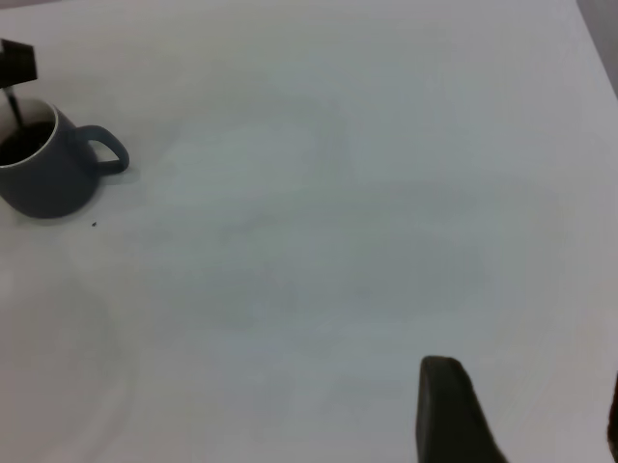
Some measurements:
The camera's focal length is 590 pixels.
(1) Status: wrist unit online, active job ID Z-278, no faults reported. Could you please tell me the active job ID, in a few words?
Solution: Z-278
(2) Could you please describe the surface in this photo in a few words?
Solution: A smooth, pale grey tabletop
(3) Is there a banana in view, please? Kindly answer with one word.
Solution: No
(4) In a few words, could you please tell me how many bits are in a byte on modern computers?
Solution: Eight bits
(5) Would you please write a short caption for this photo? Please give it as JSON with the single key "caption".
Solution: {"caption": "A dark mug near the edge of a mostly empty pale surface, with black gripper parts in view"}
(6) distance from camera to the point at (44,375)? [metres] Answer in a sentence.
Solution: I'd say 0.488 metres.
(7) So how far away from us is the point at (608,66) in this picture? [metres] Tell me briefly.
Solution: Approximately 0.616 metres.
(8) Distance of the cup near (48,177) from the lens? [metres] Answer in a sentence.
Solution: I'd estimate 0.518 metres.
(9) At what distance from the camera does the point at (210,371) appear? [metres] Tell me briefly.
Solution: Roughly 0.480 metres.
